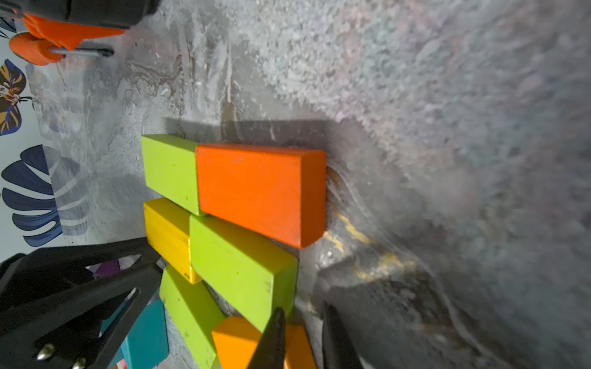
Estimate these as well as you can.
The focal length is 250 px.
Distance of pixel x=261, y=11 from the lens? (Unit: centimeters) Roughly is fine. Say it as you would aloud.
nine centimetres
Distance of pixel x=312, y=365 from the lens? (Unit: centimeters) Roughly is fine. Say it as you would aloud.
ten centimetres
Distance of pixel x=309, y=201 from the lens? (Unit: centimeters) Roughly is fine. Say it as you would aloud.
eight centimetres
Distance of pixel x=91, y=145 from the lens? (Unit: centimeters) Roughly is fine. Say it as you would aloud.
twenty-six centimetres
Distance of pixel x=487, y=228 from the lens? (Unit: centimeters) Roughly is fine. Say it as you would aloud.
six centimetres
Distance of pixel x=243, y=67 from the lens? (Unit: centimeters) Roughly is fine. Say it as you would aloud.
ten centimetres
